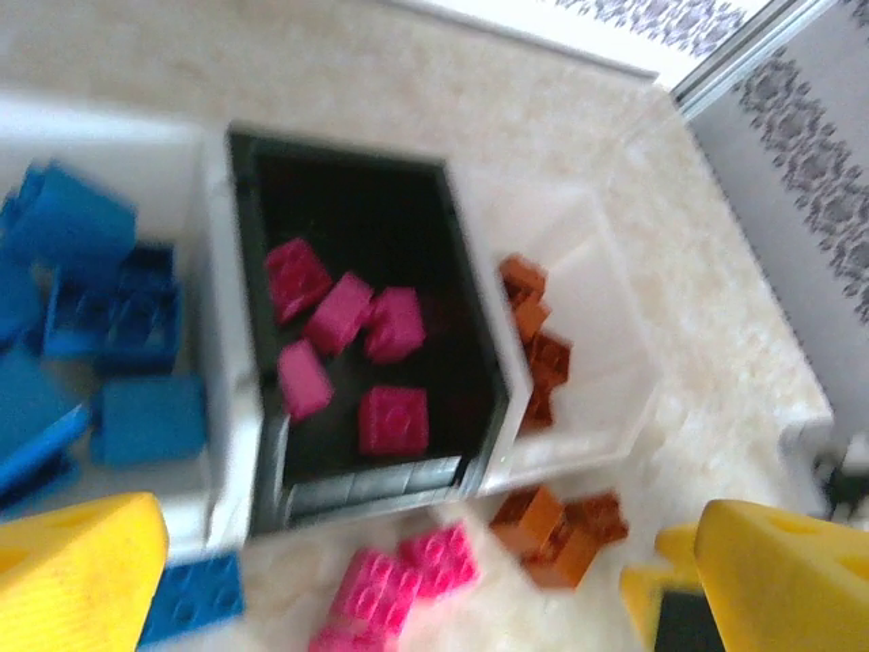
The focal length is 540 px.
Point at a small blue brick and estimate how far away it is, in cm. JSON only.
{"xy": [64, 220], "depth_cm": 21.2}
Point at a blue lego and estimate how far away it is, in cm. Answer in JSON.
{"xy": [150, 420], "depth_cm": 22.0}
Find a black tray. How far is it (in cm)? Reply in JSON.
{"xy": [375, 213], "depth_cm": 32.1}
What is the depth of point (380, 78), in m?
0.426
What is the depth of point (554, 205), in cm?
36.2
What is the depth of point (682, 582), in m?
0.246
